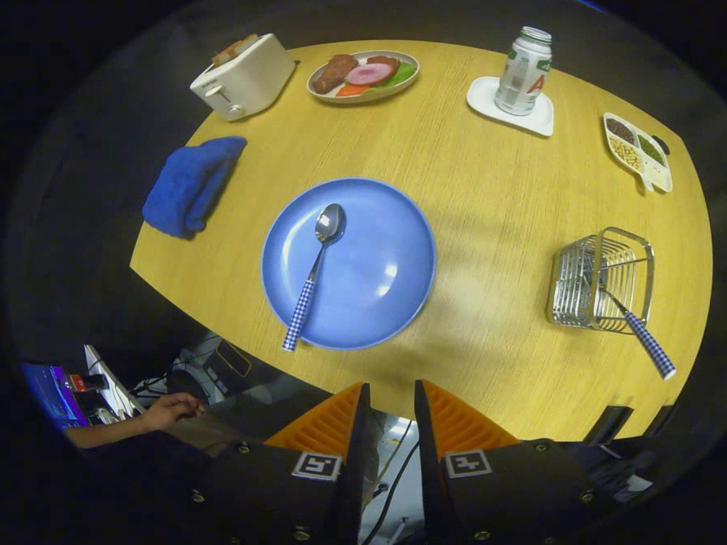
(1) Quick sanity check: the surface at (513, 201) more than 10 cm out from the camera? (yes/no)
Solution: yes
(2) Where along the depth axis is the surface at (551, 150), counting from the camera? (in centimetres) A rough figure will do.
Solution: It's roughly 27 cm from the lens.
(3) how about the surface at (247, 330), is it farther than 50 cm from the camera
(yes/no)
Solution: no
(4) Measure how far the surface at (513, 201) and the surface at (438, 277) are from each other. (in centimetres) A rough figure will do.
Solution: roughly 14 cm
